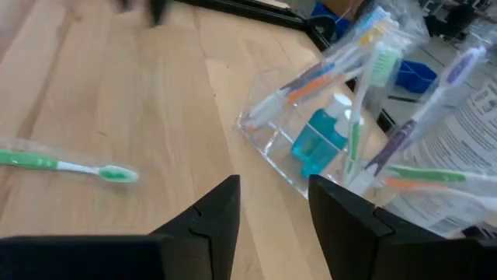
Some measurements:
approach-axis distance from the gripper tips to the toothbrush at 116,174 (cm): 10.4
the toothbrush at 116,174 side relative to gripper (left/right): left
fingertip offset to the white cap at 340,103 (cm): 8.2 right; 0.1 up; 15.9 forward
